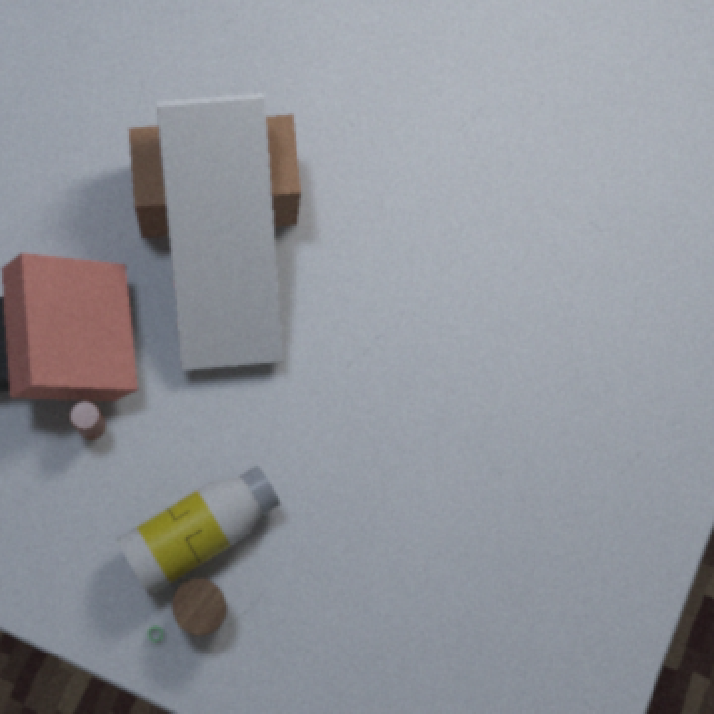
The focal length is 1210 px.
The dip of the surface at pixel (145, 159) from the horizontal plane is 0°.
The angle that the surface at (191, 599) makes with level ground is 0°.
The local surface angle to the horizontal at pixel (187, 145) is 33°.
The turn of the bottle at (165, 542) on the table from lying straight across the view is 33°.
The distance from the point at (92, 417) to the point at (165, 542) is 9.6 cm.
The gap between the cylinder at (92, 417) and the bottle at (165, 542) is 6.8 cm.
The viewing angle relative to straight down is 15°.
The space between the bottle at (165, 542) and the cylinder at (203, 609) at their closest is 0.6 cm.
